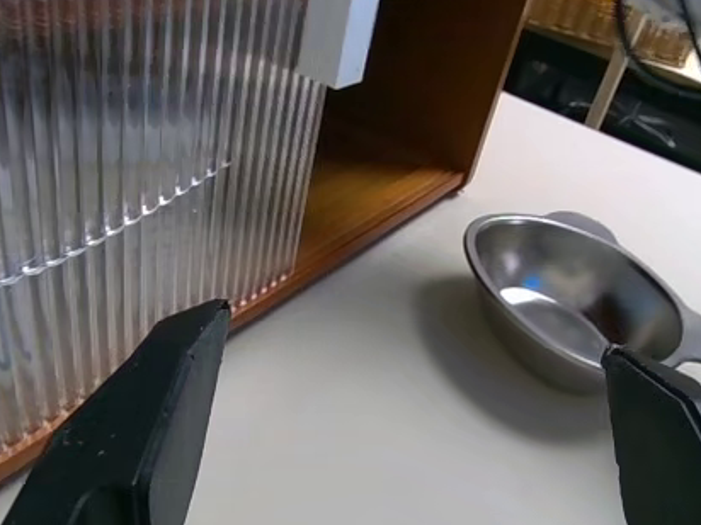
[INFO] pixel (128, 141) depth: 21.8 centimetres.
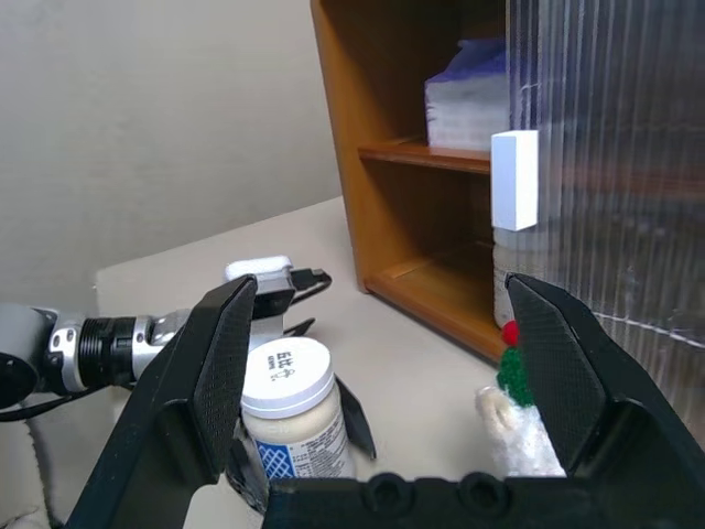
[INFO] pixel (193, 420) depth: 6.9 centimetres.
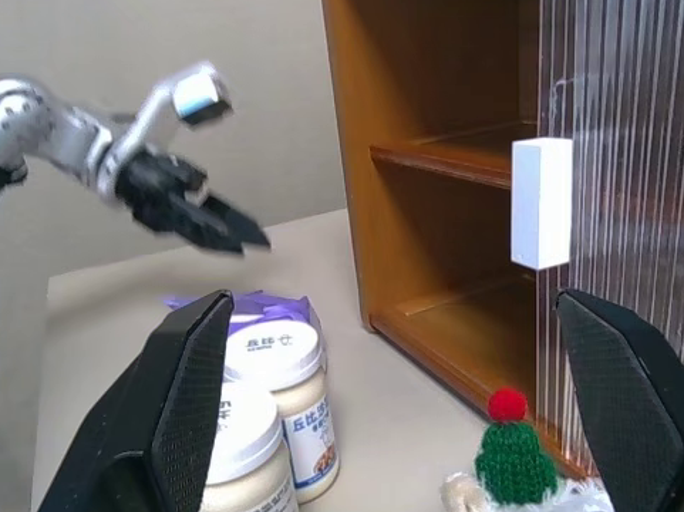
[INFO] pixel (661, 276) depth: 22.8 centimetres.
